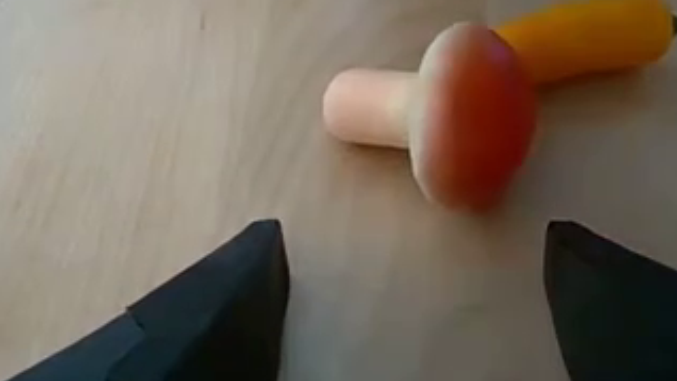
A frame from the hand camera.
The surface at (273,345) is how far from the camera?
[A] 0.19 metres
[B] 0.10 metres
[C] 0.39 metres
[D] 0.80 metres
B
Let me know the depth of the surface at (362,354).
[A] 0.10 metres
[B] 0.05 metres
A
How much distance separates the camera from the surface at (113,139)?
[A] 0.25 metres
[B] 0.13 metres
B
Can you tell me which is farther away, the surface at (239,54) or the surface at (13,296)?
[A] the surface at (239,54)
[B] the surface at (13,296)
A
